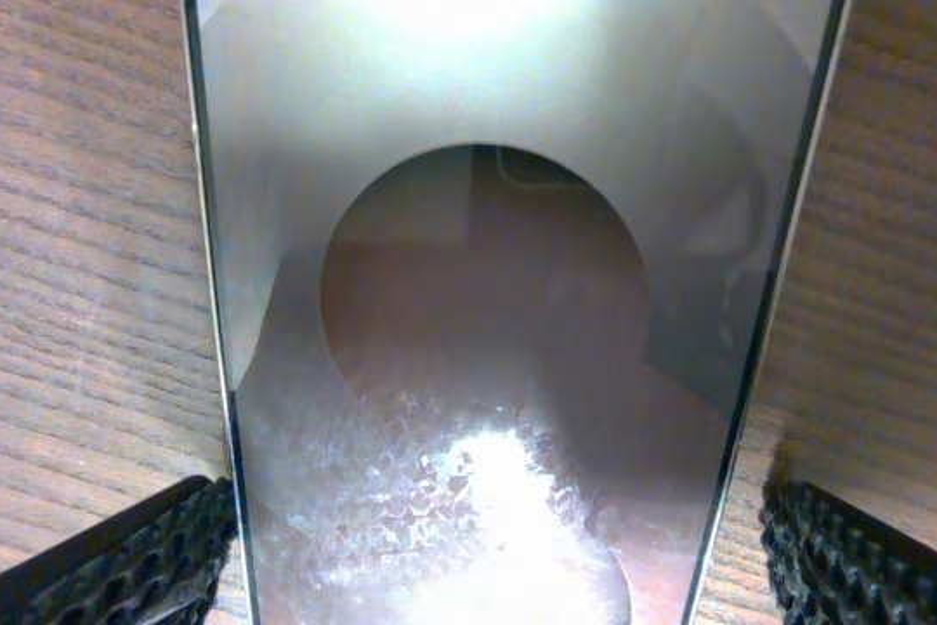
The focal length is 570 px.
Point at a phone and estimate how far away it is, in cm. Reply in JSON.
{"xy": [502, 172], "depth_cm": 7.9}
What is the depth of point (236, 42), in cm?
7.6
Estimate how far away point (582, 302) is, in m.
0.085
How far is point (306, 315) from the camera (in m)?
0.088
